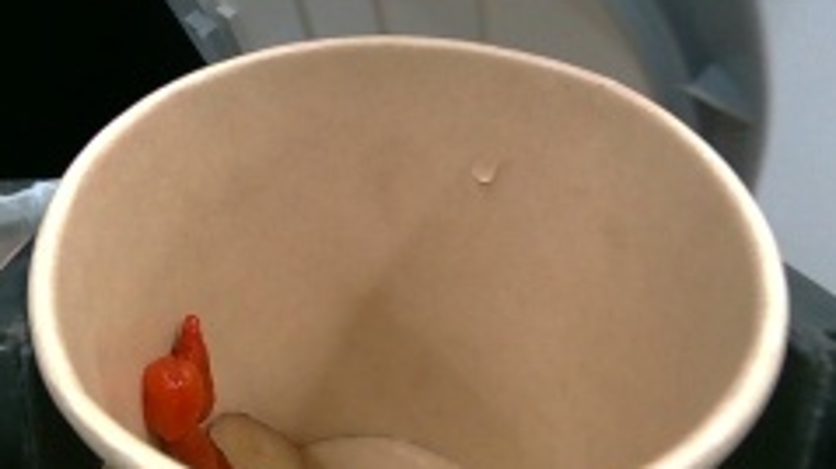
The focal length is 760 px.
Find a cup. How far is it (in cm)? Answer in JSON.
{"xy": [459, 246], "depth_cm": 12.6}
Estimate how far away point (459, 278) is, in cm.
13.0
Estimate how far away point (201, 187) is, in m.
0.105
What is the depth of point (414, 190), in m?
0.124
